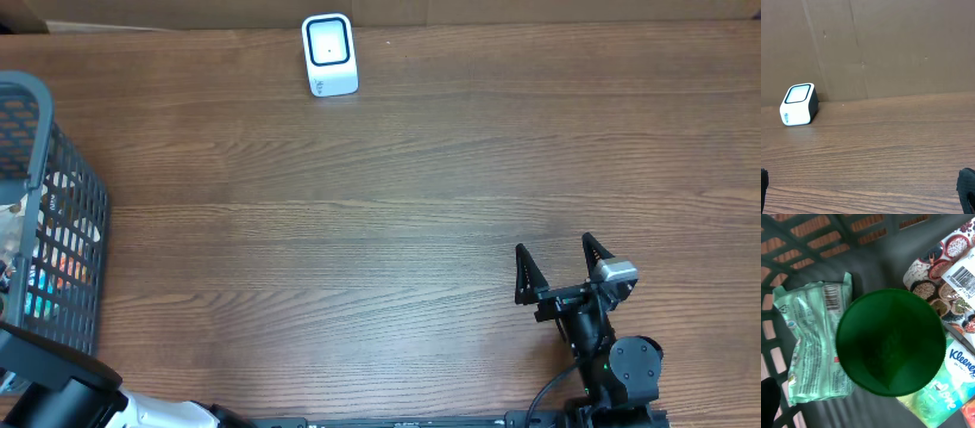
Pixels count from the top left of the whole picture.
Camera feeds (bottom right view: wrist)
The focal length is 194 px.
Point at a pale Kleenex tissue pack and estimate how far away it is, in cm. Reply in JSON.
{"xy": [964, 365], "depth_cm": 16.1}
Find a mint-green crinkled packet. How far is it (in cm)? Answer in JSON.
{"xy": [806, 351], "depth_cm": 18.7}
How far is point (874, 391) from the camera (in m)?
0.118
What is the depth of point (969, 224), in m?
0.160
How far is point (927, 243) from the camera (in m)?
0.178
